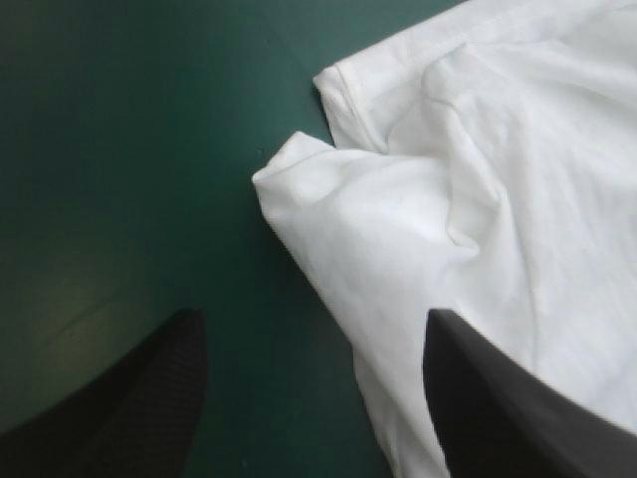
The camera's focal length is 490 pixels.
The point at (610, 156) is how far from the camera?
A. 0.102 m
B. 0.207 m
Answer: B
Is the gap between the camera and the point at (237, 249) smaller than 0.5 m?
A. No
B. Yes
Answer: B
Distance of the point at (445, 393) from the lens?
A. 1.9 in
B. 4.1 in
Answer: B
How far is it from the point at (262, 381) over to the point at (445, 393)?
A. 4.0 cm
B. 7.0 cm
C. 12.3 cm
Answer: C
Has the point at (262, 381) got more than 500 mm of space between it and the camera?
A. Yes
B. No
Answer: B
